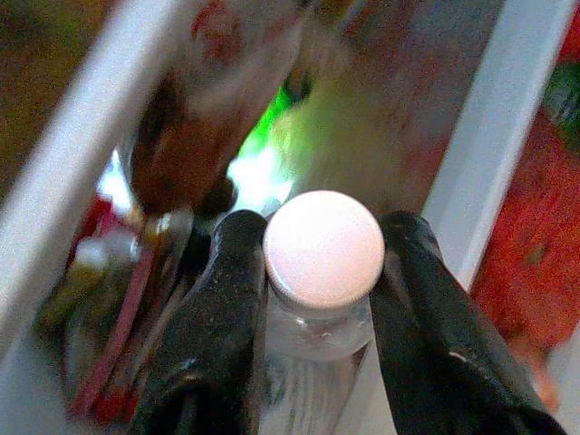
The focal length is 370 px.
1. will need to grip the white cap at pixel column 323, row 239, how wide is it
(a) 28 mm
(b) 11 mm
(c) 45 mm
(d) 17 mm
a
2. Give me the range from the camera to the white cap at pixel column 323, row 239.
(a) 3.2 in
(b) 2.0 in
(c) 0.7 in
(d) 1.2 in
a
